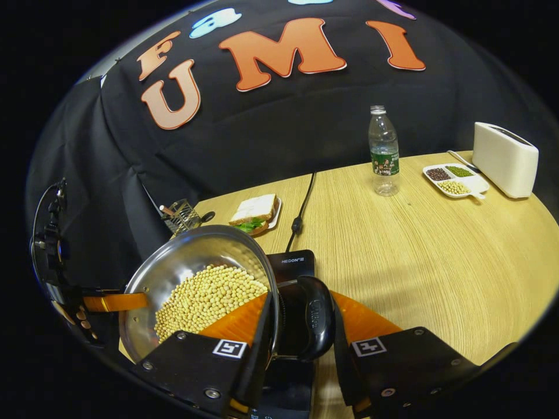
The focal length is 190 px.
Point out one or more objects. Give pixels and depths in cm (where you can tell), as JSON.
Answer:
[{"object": "cooktop", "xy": [293, 260], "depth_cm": 25.7}, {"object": "pot", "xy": [172, 267], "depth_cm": 23.8}, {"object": "water bottle", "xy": [384, 151]}, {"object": "white toaster", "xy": [504, 150]}]

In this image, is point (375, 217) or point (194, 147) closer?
point (375, 217)

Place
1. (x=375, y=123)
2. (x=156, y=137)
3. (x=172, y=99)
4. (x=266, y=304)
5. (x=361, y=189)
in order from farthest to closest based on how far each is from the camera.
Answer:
(x=156, y=137)
(x=172, y=99)
(x=361, y=189)
(x=375, y=123)
(x=266, y=304)

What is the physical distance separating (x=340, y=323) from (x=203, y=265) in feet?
0.69

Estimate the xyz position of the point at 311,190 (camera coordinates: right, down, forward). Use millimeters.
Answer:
(87, -61, 507)

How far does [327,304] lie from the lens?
0.10m

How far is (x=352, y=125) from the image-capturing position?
532 millimetres

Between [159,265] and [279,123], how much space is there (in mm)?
571

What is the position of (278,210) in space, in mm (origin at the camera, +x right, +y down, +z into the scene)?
(-4, 4, 446)

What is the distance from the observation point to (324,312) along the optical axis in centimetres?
9.9

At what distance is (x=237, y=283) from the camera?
0.663 ft

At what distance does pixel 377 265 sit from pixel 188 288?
0.923 feet

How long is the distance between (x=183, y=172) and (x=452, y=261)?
0.94m

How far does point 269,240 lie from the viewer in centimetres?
38.3

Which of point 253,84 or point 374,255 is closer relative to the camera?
point 374,255

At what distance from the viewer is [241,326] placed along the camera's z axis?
0.294ft

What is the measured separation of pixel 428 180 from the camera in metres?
0.37

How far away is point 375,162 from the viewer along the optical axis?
346 mm
